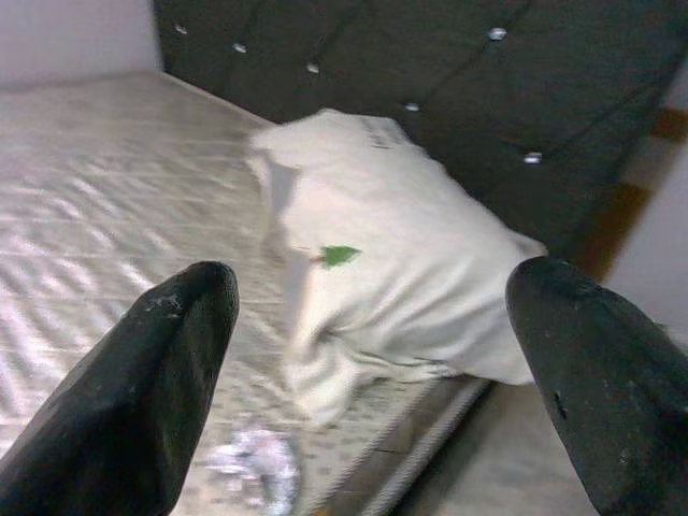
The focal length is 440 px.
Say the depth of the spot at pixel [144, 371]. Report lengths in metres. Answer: Close to 0.061 m.
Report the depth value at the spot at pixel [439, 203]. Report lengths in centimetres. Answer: 60.1 cm or so.
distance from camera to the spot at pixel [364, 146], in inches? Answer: About 27.7 in from the camera.
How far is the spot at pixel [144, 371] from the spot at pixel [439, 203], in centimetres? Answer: My estimate is 56.9 cm.
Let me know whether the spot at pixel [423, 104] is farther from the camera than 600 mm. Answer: yes
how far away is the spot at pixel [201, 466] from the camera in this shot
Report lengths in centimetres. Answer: It's about 44.0 cm away.
